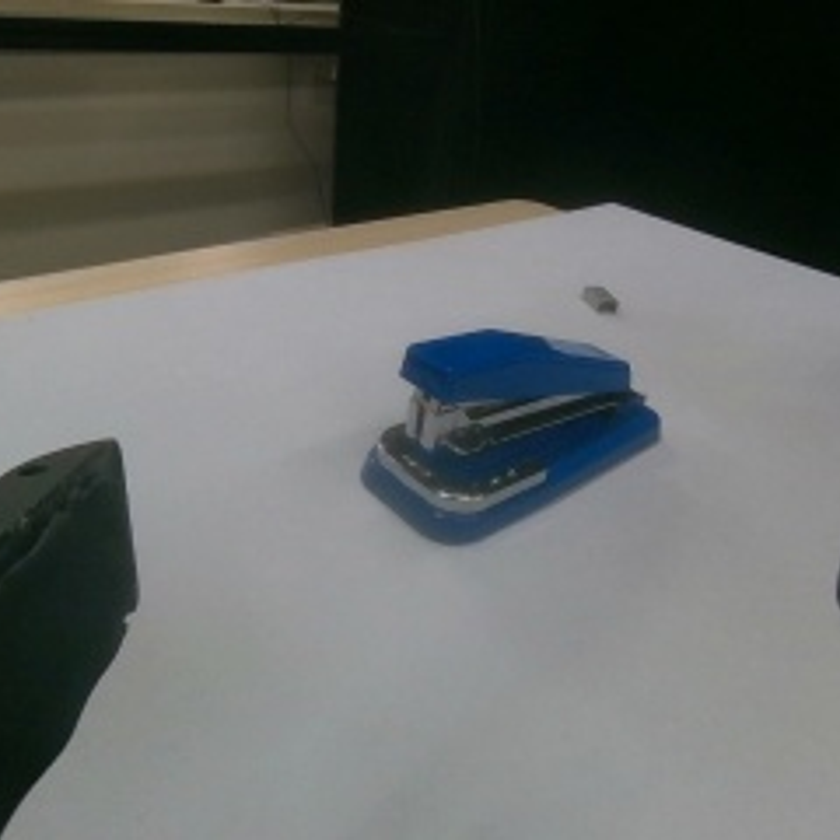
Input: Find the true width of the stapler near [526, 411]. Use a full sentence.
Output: The real width of the stapler near [526, 411] is roughly 7.0 cm.
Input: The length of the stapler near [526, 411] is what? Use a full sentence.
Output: Based on the photo, the length of the stapler near [526, 411] is estimated at 10.9 cm.
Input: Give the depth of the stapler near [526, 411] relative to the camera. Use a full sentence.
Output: The camera sees the stapler near [526, 411] at a depth of 29.2 cm.
